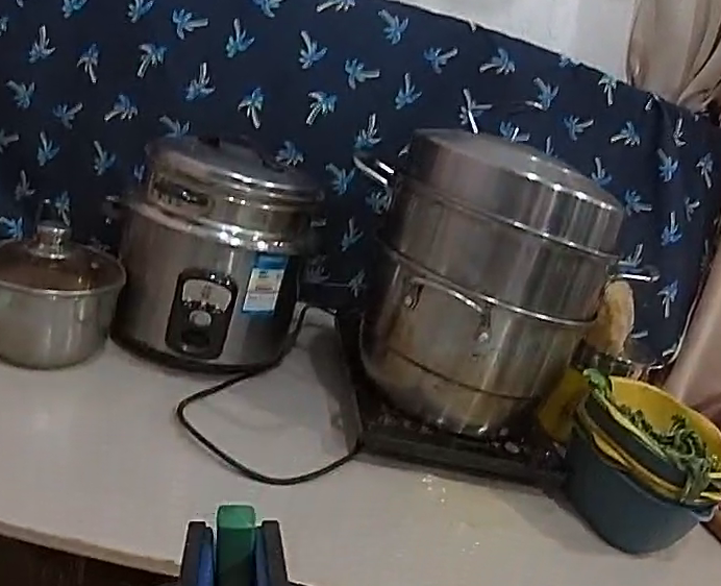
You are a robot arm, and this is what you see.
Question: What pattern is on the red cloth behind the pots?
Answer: The cloth is dark blue, not red, and has a palm tree pattern.

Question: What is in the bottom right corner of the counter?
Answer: Stacked bowls or baskets holding leafy greens

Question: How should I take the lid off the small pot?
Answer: Lift it by the top knob

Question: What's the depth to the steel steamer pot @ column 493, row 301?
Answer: approx. 66.9 cm

